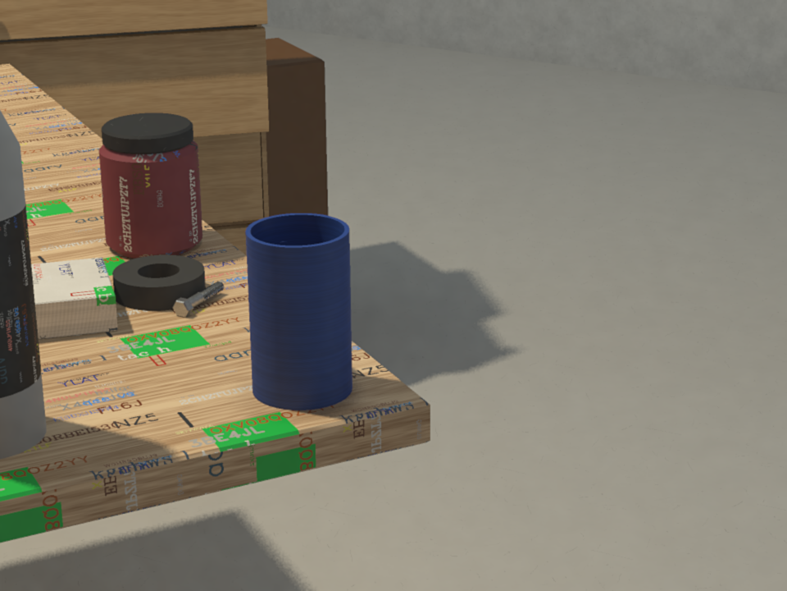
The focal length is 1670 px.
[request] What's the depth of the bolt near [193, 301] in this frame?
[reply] Depth: 1.24 m.
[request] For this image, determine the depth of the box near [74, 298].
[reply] I'd say 1.19 m.
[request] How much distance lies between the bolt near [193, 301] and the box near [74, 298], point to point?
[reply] It comes to 0.09 m.
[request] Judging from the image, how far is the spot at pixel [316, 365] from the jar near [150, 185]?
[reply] Around 0.31 m.
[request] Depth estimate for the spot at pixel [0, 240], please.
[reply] Roughly 0.98 m from the viewpoint.
